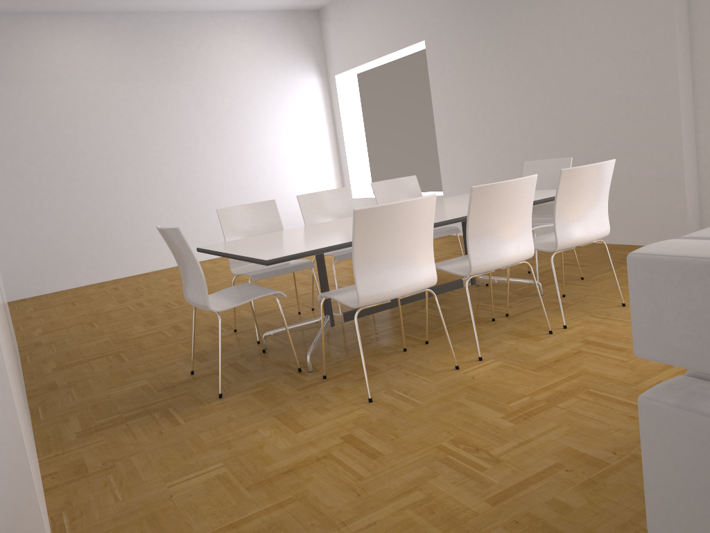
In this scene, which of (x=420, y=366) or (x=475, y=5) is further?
(x=475, y=5)

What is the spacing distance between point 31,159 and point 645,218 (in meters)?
7.12

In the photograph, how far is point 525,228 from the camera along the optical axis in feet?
11.2

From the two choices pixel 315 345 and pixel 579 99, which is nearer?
pixel 315 345

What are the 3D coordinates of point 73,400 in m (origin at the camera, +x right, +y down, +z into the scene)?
(-1.65, 0.86, 3.60)

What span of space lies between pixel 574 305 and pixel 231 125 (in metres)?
6.38

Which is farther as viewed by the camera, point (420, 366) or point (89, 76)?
point (89, 76)

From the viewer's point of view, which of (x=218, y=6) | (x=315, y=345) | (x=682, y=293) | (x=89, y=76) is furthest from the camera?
(x=218, y=6)

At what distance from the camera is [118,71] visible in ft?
27.0

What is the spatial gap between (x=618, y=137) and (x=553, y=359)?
10.6 feet

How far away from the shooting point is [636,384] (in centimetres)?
272

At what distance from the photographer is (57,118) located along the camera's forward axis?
311 inches

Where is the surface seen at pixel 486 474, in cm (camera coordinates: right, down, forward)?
(46, 78, 216)

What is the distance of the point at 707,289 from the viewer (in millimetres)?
1276

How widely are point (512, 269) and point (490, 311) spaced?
1.32 metres

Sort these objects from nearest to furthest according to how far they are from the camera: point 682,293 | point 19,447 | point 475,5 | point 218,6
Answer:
1. point 682,293
2. point 19,447
3. point 475,5
4. point 218,6

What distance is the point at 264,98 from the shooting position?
929cm

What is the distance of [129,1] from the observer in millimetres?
7818

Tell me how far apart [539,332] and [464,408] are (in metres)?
1.08

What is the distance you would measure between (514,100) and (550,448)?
499 centimetres

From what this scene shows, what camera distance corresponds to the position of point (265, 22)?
9.23 meters

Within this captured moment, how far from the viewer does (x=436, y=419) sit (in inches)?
104

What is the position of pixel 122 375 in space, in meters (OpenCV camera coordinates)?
(-1.50, 0.78, 3.96)
